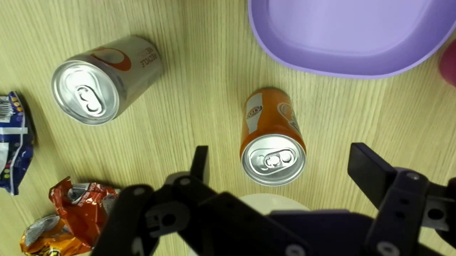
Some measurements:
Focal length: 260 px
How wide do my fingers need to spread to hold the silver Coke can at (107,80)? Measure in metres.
Approximately 0.054 m.
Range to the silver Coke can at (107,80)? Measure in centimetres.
Approximately 19.5 cm.
